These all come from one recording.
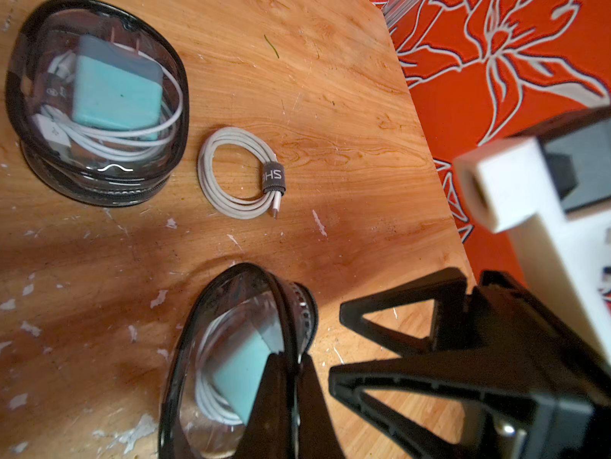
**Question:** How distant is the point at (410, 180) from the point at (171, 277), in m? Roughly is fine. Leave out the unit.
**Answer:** 0.39

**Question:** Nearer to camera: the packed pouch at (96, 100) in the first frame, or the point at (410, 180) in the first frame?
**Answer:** packed pouch at (96, 100) in the first frame

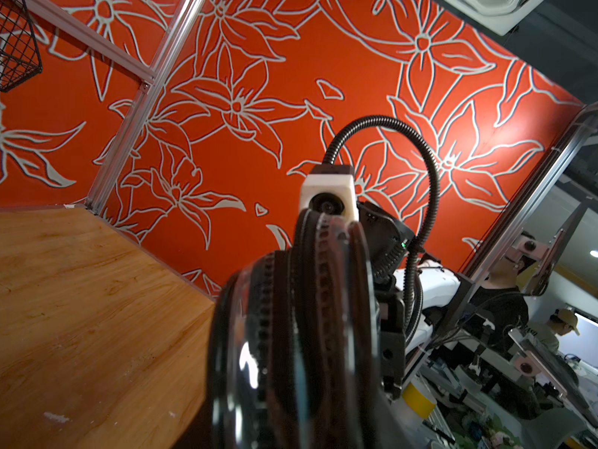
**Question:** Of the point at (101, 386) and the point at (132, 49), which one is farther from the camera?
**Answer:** point at (132, 49)

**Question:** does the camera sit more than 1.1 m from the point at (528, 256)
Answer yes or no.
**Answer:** No.

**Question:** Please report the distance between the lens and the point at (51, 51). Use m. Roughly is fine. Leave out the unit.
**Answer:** 0.49

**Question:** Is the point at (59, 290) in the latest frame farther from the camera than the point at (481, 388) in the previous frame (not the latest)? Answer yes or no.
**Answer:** Yes.

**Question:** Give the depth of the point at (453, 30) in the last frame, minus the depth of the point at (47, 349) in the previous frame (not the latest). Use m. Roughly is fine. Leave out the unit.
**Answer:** 0.52

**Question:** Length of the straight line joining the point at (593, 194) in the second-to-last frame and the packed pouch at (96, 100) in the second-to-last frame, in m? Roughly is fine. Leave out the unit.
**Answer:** 0.23

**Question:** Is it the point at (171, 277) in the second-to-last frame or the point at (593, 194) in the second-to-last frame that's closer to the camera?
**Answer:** point at (593, 194) in the second-to-last frame

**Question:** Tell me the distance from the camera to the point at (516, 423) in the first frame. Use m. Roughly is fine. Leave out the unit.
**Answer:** 0.10

